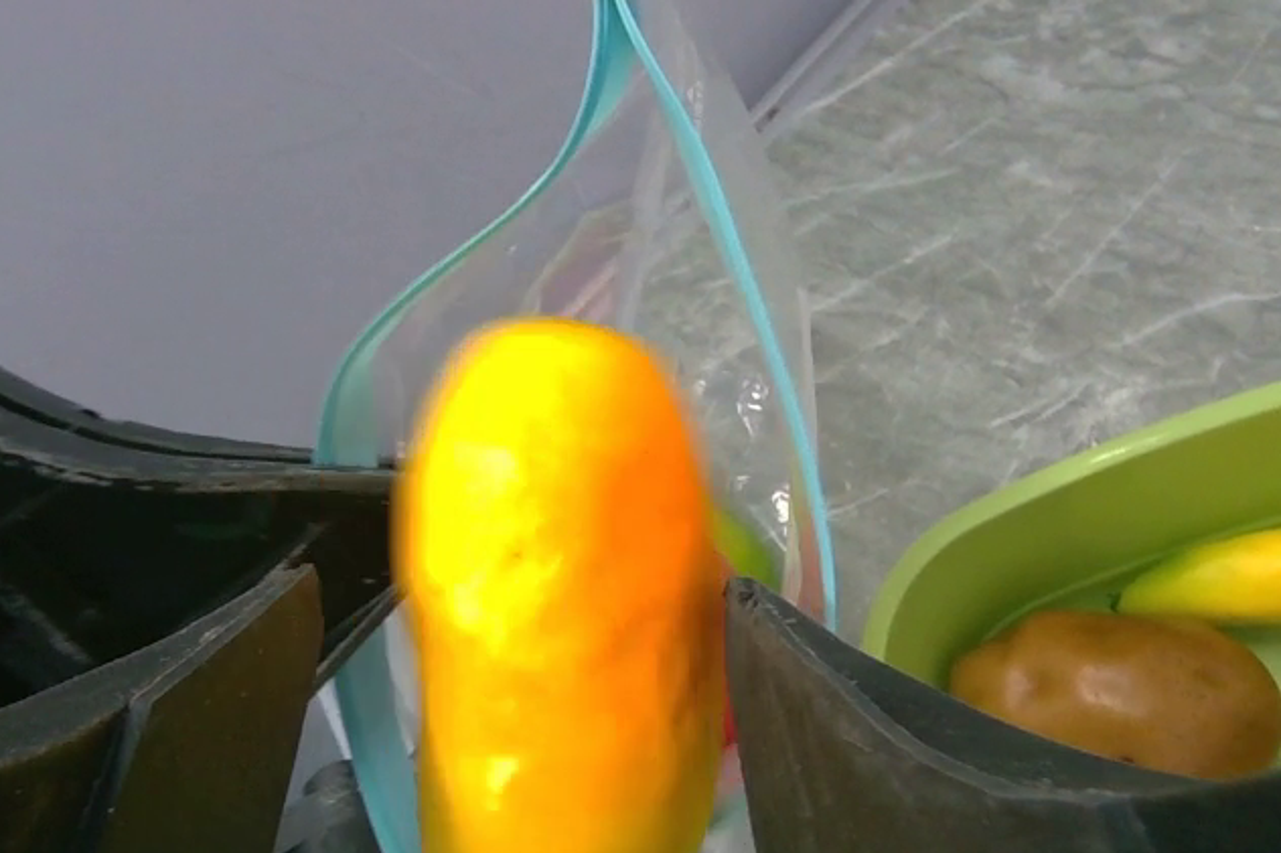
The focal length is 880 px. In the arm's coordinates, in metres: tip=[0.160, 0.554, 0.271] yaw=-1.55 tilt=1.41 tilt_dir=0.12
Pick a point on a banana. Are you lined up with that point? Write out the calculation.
Banana: pixel (1275, 572)
Going straight down, the gripper lands at: (902, 804)
Gap right in the image ≈ 0.132 m
Gap up in the image ≈ 0.052 m
Image right, in the arm's axes = (cos(yaw), sin(yaw)) = (cos(-1.55), sin(-1.55)) = (0.021, -1.000)
Image up, in the arm's axes = (-sin(yaw), cos(yaw)) = (1.000, 0.021)
Move = gap right * image right + gap up * image up = 0.132 * (0.021, -1.000) + 0.052 * (1.000, 0.021) = (0.055, -0.131) m
Goal = tip + move = (0.160, 0.554) + (0.055, -0.131) = (0.215, 0.423) m
Length of the move = sqrt(0.055^2 + (-0.131)^2) = 0.142 m
Lined up (within 0.02 m)? 0.142 >= 0.02, so no
